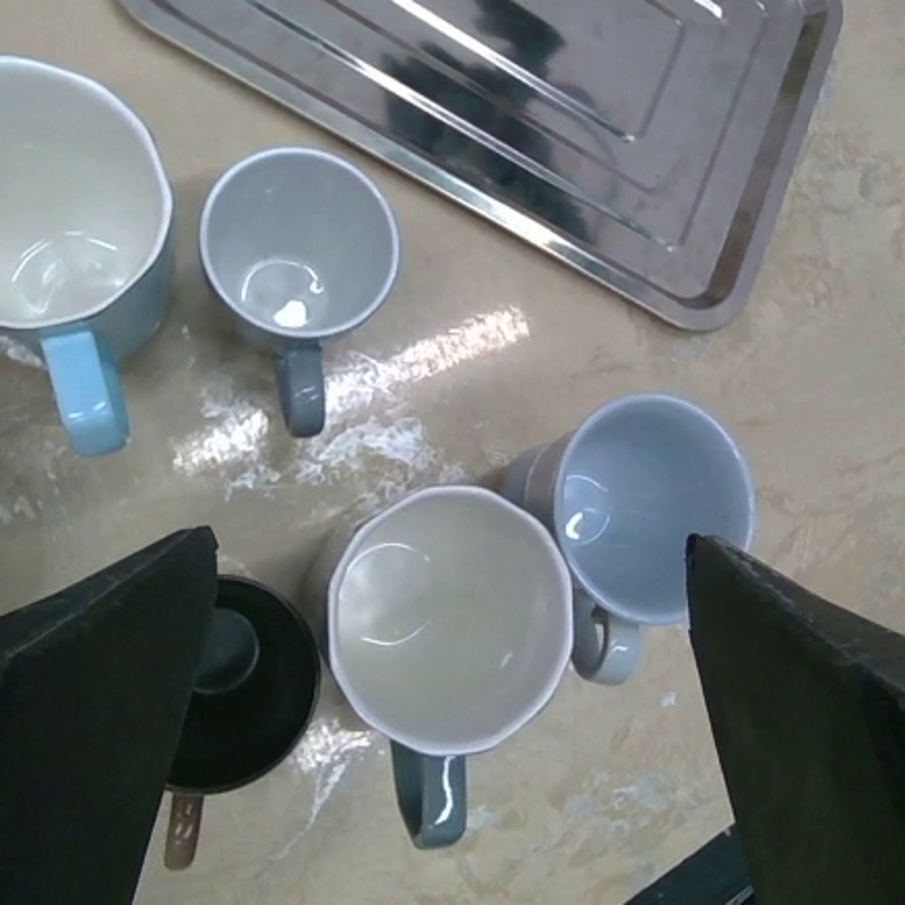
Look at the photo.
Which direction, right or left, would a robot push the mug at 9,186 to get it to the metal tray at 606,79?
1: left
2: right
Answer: 2
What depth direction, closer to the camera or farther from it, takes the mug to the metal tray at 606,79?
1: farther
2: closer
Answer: 1
